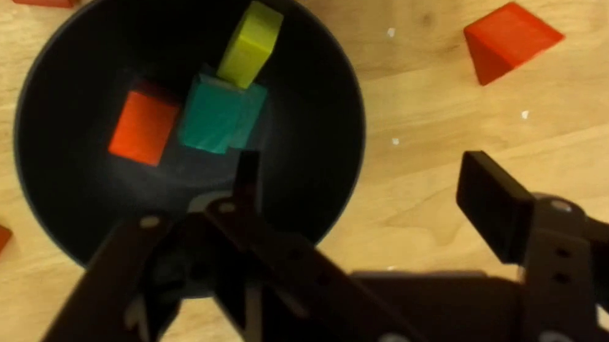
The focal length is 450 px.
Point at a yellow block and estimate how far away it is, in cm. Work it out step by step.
Location: (253, 42)
Edge pixels: (232, 36), (269, 56)
Apparent span = √((269 - 232)² + (56 - 36)²) = 42 px
Actual span ≈ 2.0 cm
Distance = focal length × actual span / apparent span = 450 × 2.0 / 42 = 21.4 cm
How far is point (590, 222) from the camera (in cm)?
11.8
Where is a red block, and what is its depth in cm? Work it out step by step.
Location: (143, 127)
Edge pixels: (132, 160), (158, 90)
Apparent span = √((158 - 132)² + (160 - 90)²) = 75 px
Actual span ≈ 4.0 cm
Distance = focal length × actual span / apparent span = 450 × 4.0 / 75 = 24.0 cm
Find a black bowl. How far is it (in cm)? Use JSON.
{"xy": [315, 182], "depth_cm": 27.2}
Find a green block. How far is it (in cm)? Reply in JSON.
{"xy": [214, 113], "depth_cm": 22.0}
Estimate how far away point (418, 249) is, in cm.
35.8
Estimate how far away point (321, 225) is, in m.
0.257
